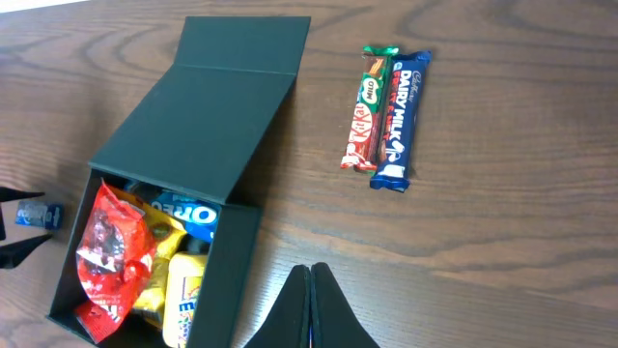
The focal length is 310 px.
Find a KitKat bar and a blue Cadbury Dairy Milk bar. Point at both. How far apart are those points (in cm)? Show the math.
KitKat bar: pixel (359, 159), depth ≈ 32.0 cm
Blue Cadbury Dairy Milk bar: pixel (410, 64), depth ≈ 31.6 cm
Offset in the image plane ≈ 10.9 cm
Depth offset = 32.0 - 31.6 = 0.4 cm
Straight-line distance = sqrt(offset in the image plane^2 + depth offset^2) = sqrt(10.9^2 + 0.4^2) = 10.9 cm
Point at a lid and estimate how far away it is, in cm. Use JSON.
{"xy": [181, 146], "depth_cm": 34.9}
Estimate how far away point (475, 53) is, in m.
0.313
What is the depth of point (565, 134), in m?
0.277
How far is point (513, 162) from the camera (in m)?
0.288
